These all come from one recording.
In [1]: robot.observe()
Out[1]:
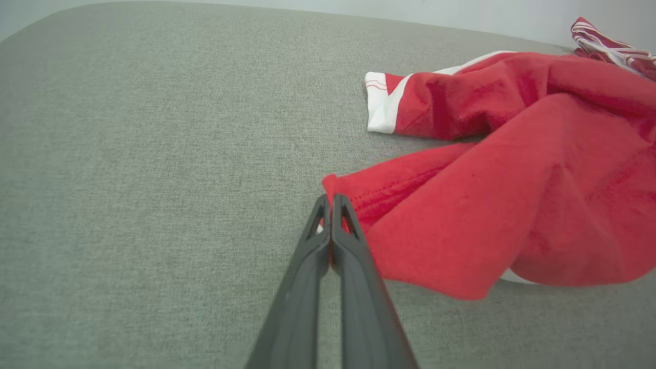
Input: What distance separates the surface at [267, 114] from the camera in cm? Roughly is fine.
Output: 18 cm
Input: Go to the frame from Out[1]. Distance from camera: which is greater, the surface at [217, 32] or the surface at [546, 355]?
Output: The surface at [217, 32]
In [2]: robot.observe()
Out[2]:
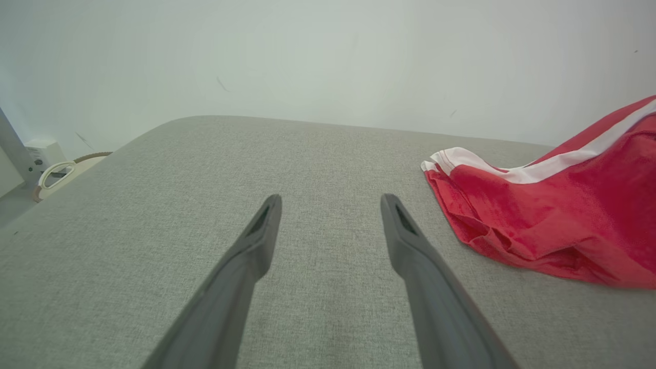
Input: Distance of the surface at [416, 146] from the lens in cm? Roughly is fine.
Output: 37 cm
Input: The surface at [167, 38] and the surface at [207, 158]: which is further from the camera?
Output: The surface at [167, 38]
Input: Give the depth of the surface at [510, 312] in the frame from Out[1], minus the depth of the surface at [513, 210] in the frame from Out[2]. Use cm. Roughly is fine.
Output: -10 cm
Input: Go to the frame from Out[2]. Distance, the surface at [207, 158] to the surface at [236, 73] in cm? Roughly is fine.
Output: 33 cm
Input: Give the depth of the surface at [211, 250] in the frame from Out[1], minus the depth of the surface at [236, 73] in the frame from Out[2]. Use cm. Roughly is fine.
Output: -43 cm
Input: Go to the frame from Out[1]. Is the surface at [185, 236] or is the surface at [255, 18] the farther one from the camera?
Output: The surface at [255, 18]
